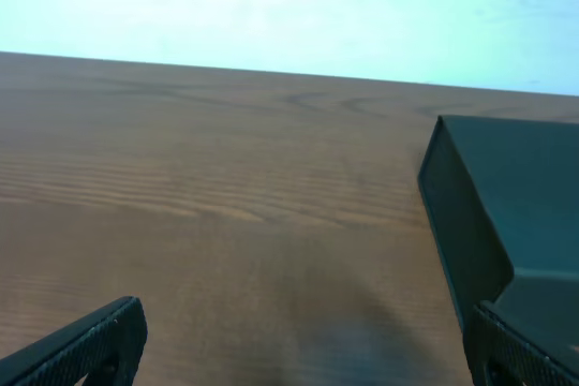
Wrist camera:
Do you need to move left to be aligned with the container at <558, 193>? nope
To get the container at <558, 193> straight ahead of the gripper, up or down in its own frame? down
